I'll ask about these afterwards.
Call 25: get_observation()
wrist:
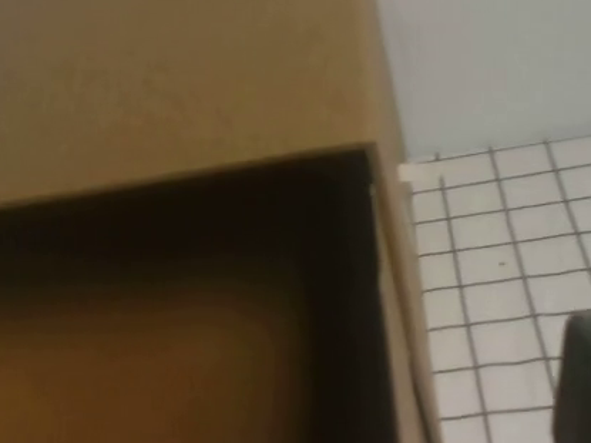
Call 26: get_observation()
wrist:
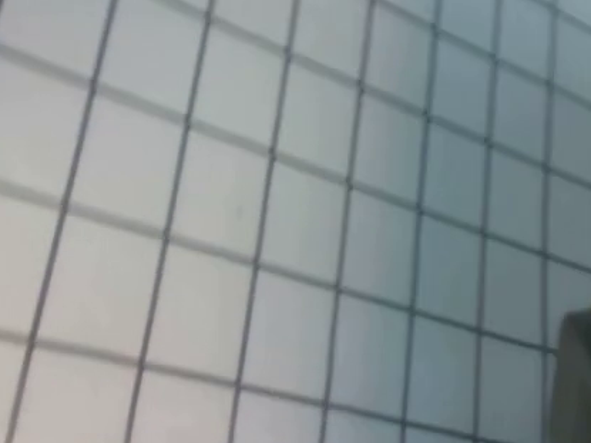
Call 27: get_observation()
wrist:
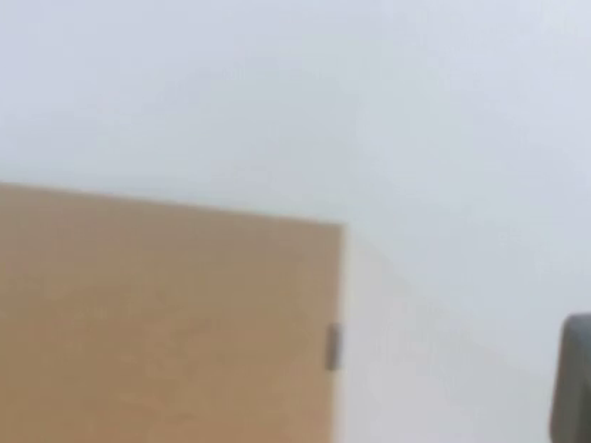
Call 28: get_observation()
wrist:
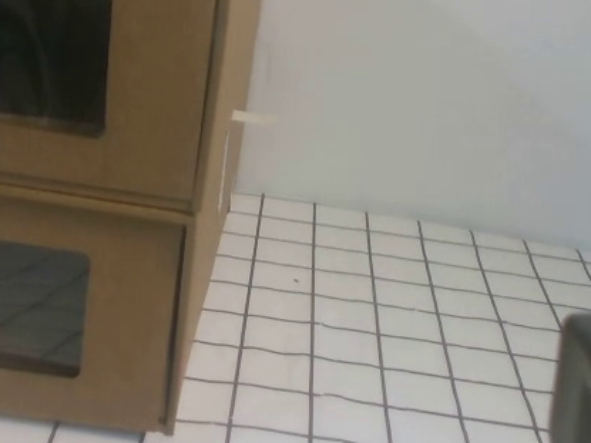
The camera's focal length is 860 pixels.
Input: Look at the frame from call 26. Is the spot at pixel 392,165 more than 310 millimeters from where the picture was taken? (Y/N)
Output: Y
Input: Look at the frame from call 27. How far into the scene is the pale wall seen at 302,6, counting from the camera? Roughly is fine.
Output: approximately 549 millimeters
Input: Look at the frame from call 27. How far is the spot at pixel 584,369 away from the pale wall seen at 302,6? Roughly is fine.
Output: approximately 477 millimeters
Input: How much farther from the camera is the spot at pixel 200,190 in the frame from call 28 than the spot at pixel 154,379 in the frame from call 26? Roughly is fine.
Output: 88 millimeters
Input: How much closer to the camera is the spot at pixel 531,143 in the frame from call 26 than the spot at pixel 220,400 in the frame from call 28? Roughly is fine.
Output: 93 millimeters
